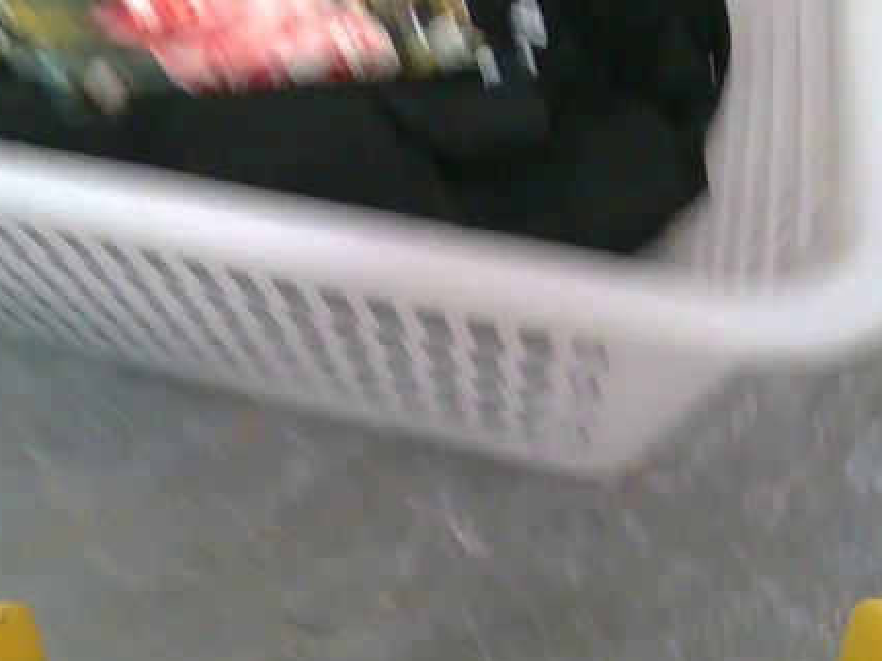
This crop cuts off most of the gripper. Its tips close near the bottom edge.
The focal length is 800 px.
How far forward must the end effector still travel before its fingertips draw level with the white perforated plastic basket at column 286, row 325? 9.5 centimetres
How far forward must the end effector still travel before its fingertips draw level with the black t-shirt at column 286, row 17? 22.7 centimetres
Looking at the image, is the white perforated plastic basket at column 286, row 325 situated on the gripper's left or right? left
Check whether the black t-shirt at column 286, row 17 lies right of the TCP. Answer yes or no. no
